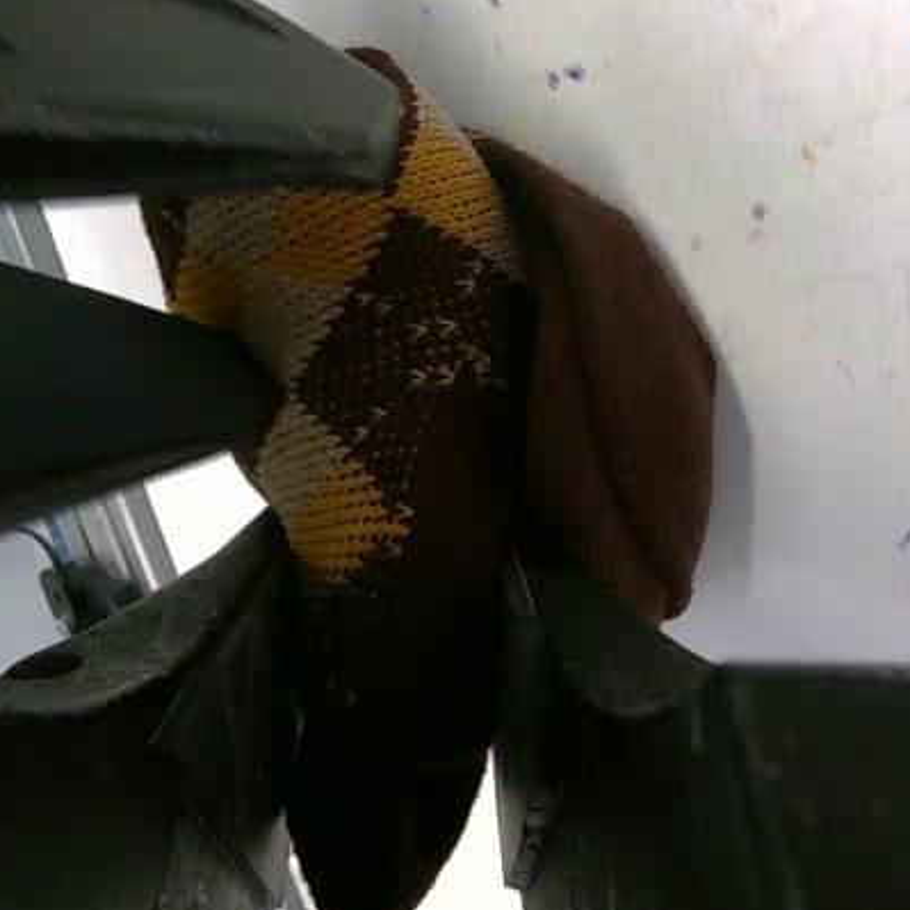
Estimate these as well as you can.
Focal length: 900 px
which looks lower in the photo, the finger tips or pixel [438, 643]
pixel [438, 643]
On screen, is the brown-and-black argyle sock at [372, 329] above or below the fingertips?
above
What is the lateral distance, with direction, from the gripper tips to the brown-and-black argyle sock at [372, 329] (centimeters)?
0.2 cm to the left
